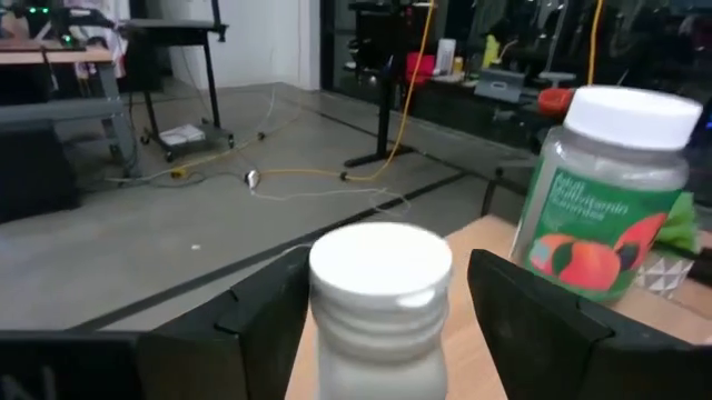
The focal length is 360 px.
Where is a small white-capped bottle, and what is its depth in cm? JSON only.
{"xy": [378, 291], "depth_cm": 8.5}
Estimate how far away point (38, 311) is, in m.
1.189
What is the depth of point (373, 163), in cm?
263.7
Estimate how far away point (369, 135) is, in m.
3.193
